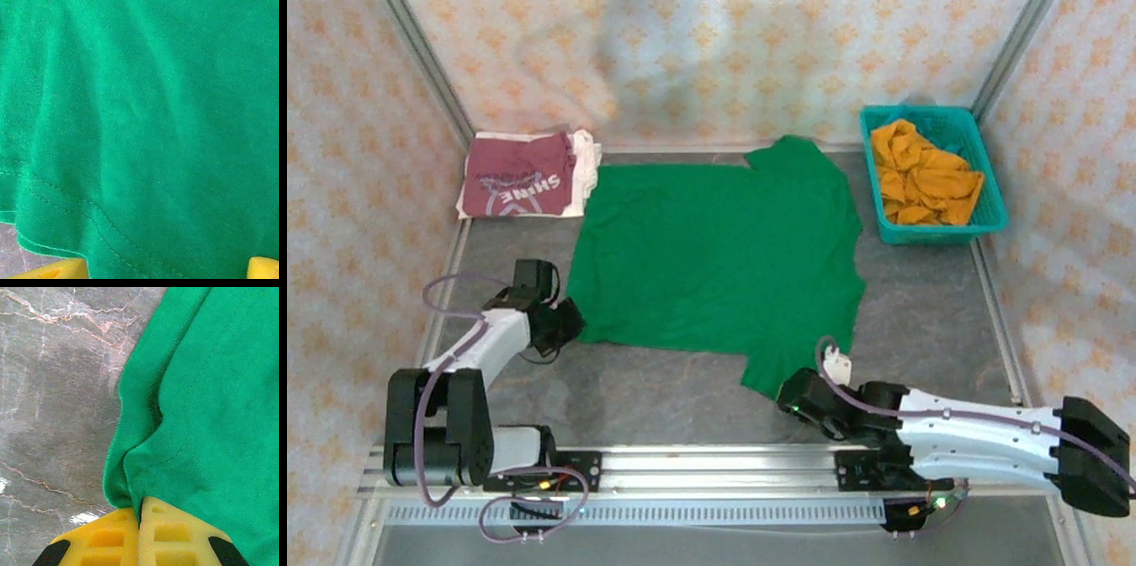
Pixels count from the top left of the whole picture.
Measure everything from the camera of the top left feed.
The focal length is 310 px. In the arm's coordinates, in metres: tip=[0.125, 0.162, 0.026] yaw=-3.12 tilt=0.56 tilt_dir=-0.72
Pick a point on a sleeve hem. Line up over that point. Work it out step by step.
Sleeve hem: at (147, 277)
Spot straight below the gripper: (179, 259)
Error right in the picture ≈ -0.010 m
Error up in the picture ≈ -0.007 m
Picture right, in the arm's axes = (cos(yaw), sin(yaw)) = (cos(-3.12), sin(-3.12)) = (-1.000, -0.022)
Picture up, in the arm's axes = (-sin(yaw), cos(yaw)) = (0.022, -1.000)
Move = error right × picture right + error up × picture up = -0.010 × (-1.000, -0.022) + (-0.007) × (0.022, -1.000) = (0.010, 0.007) m
New position = tip + move = (0.125, 0.162) + (0.010, 0.007) = (0.135, 0.169) m
Distance to move = √(0.010² + 0.007²) = 0.012 m
Lined up to begin with (within 0.02 m)? 0.012 < 0.02, so yes
